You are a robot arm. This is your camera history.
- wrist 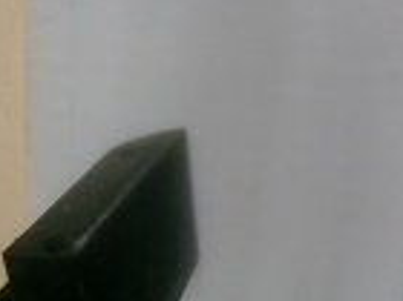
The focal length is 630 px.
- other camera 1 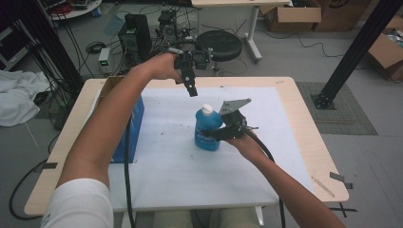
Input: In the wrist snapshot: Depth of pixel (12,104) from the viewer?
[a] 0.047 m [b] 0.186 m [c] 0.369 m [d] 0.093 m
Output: [c]
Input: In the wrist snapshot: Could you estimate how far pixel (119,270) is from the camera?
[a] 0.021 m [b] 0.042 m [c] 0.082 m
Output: [c]
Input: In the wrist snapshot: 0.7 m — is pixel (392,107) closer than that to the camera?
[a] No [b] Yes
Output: [b]
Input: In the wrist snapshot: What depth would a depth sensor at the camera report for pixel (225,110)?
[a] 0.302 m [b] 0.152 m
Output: [a]
